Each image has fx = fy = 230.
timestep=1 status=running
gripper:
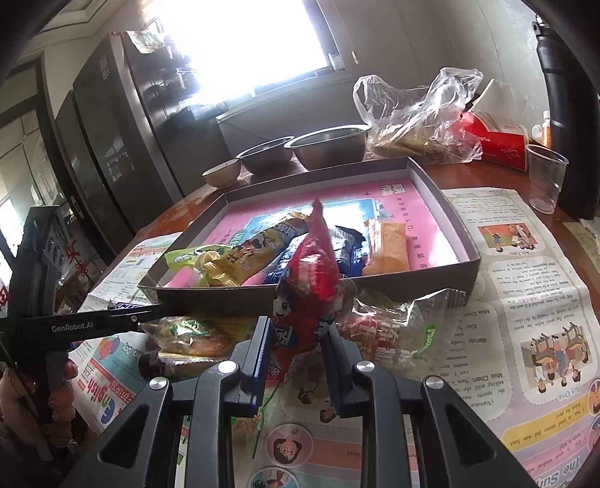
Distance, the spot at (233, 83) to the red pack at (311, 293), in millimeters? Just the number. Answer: 1610
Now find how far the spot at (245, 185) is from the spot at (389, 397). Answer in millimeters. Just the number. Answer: 560
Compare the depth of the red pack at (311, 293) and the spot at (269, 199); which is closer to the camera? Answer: red pack at (311, 293)
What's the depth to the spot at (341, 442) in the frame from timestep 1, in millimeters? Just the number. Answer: 84
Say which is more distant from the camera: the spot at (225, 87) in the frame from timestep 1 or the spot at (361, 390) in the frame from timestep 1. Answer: spot at (225, 87) in the frame from timestep 1
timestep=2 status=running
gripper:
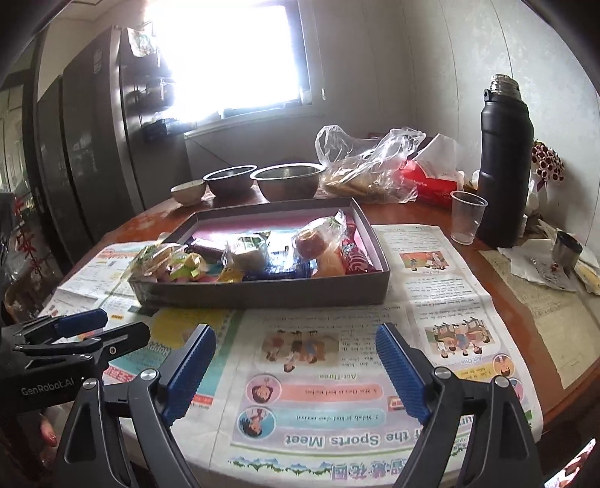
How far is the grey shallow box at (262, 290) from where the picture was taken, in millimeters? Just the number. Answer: 214
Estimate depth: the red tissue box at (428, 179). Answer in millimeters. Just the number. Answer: 446
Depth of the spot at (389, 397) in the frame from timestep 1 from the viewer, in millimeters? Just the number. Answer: 58
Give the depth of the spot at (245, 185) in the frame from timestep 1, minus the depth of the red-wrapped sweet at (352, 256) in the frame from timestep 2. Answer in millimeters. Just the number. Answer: 317
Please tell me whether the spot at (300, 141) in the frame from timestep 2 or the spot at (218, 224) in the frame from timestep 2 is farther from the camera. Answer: spot at (300, 141) in the frame from timestep 2
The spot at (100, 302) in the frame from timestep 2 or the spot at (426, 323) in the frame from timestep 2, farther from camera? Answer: spot at (100, 302) in the frame from timestep 2
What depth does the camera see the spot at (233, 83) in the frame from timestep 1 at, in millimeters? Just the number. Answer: 1203
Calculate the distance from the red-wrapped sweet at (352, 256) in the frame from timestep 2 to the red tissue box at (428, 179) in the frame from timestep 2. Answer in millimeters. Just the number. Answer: 348
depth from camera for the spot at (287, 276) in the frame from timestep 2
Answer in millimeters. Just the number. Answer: 227
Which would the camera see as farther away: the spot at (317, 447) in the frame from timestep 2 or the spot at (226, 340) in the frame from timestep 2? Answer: spot at (226, 340) in the frame from timestep 2
